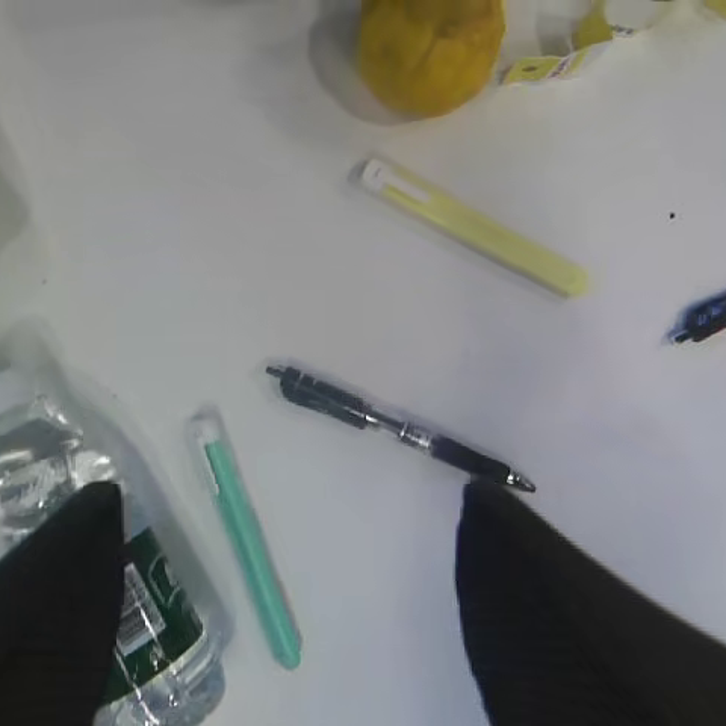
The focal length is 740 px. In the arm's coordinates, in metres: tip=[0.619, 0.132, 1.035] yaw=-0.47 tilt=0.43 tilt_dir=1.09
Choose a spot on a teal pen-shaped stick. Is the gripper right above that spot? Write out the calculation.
Teal pen-shaped stick: pixel (214, 449)
Going straight down, the gripper lands at: (282, 434)
Offset right in the image ≈ -0.033 m
Offset up in the image ≈ -0.007 m
Image right, in the arm's axes = (cos(yaw), sin(yaw)) = (cos(-0.47), sin(-0.47)) = (0.892, -0.453)
Image up, in the arm's axes = (-sin(yaw), cos(yaw)) = (0.453, 0.892)
Move = offset right × image right + offset up × image up = -0.033 × (0.892, -0.453) + (-0.007) × (0.453, 0.892) = (-0.033, 0.009) m
Target = tip + move = (0.619, 0.132) + (-0.033, 0.009) = (0.586, 0.141) m
Distance to move = √((-0.033)² + 0.009²) = 0.034 m
Lined up (within 0.02 m)? 0.034 ≥ 0.02, so no
